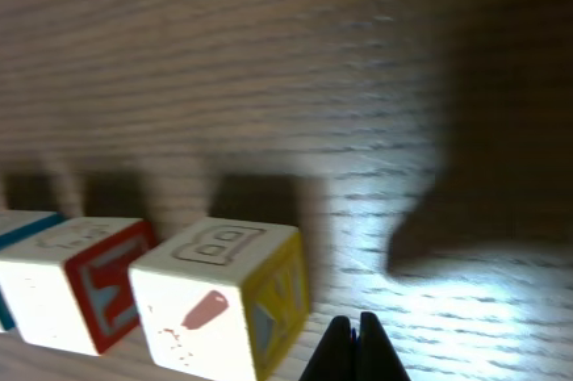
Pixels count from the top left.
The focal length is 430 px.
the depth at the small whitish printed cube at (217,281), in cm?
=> 9.0 cm
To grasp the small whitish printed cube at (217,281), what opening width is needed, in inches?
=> 1.7 in
